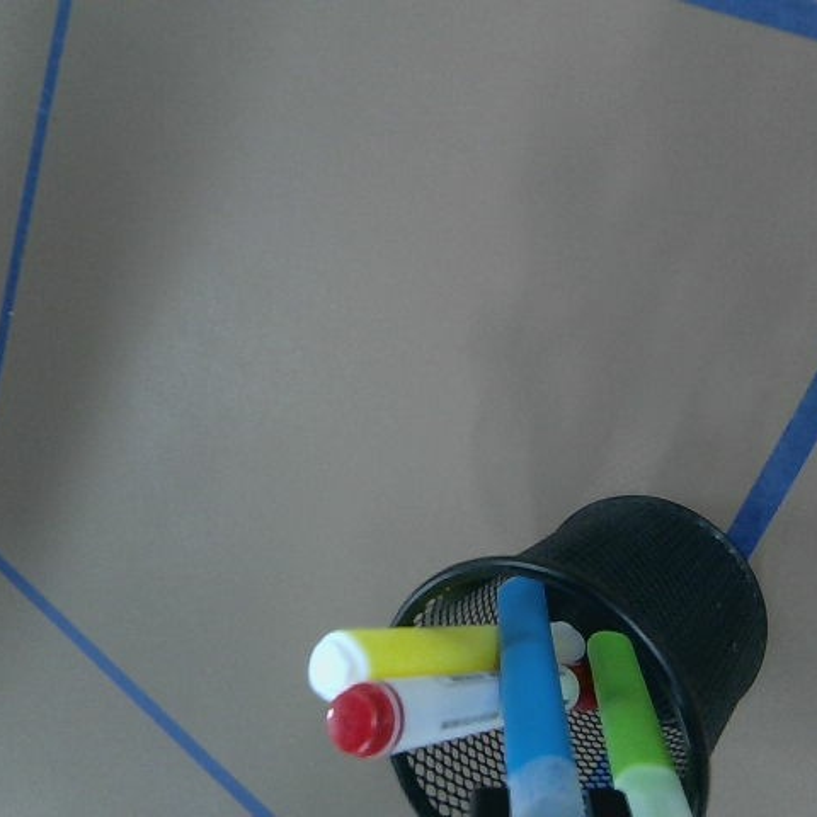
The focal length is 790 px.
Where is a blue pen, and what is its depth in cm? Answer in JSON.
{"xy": [542, 775], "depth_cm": 15.3}
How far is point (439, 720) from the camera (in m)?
0.180
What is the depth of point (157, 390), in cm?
41.8
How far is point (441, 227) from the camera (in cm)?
31.9
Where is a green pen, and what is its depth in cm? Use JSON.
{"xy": [640, 761], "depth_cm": 17.3}
